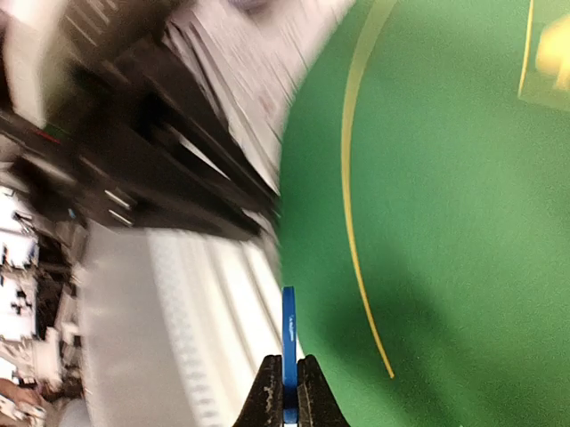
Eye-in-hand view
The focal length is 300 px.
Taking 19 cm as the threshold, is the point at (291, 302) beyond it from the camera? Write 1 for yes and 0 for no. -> 0
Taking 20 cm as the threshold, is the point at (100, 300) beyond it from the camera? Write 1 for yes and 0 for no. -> 1
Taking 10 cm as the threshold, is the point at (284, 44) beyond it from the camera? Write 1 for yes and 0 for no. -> 1
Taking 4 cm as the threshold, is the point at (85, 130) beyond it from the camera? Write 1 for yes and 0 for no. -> 1
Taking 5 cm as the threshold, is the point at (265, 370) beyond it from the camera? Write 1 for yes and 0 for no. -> 1
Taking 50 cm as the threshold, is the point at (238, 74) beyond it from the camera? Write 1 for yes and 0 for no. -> 0
